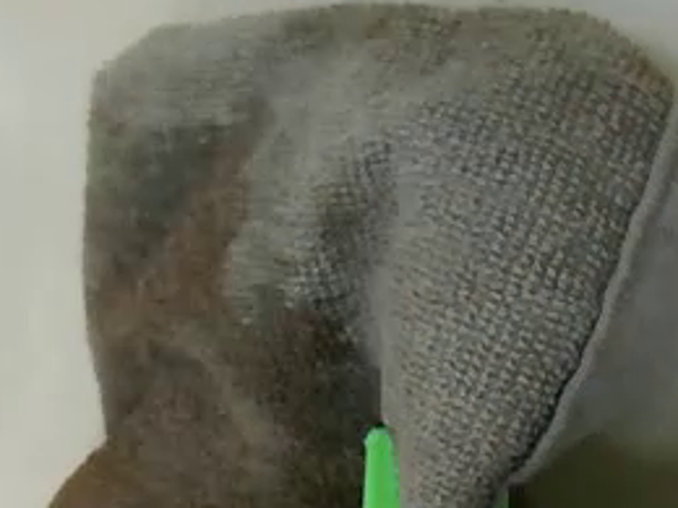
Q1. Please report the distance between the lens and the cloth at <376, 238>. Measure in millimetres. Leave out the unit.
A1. 132

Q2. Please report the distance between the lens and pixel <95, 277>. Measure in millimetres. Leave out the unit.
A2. 177

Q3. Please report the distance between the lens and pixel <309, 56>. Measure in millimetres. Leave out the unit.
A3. 149

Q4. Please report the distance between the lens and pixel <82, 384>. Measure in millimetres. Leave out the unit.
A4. 223

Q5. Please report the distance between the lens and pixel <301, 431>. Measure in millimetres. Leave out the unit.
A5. 152

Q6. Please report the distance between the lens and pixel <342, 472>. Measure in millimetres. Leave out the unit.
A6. 153

